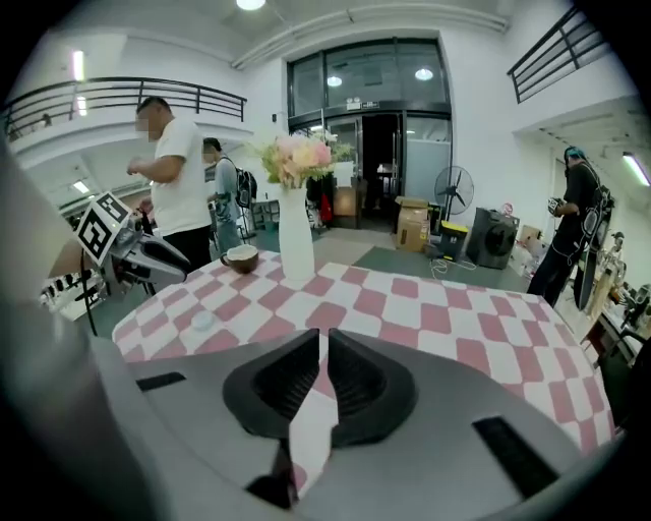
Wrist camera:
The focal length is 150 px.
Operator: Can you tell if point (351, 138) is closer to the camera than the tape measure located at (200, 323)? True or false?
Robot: false
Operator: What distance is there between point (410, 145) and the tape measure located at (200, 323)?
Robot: 3.50 m
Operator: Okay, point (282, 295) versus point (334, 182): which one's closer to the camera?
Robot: point (282, 295)
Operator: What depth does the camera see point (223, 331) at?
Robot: 0.26 m
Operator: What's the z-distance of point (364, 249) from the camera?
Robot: 2.44 m
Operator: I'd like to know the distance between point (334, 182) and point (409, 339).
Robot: 3.39 m
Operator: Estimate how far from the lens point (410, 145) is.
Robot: 2.29 m
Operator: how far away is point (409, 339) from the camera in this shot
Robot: 0.23 m
